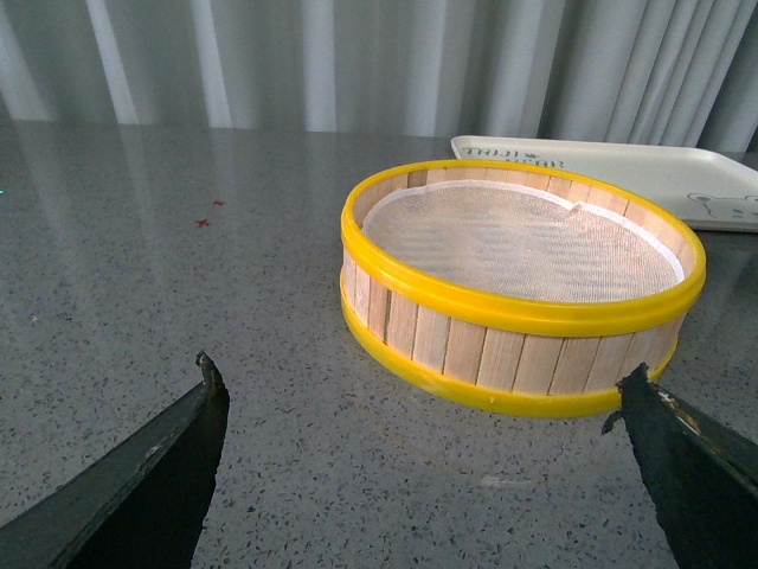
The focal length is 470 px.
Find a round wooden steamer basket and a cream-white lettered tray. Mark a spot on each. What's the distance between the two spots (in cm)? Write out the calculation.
Round wooden steamer basket: at (486, 350), depth ~ 22.3 cm
Cream-white lettered tray: at (706, 189), depth ~ 57.4 cm
Offset across the image ~ 38.3 cm
Depth offset = 57.4 - 22.3 = 35.1 cm
Total distance = sqrt(offset across the image**2 + depth offset**2) = sqrt(38.3**2 + 35.1**2) = 52.0 cm
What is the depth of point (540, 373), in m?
0.224
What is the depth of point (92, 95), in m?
0.711
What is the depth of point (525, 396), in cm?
23.1
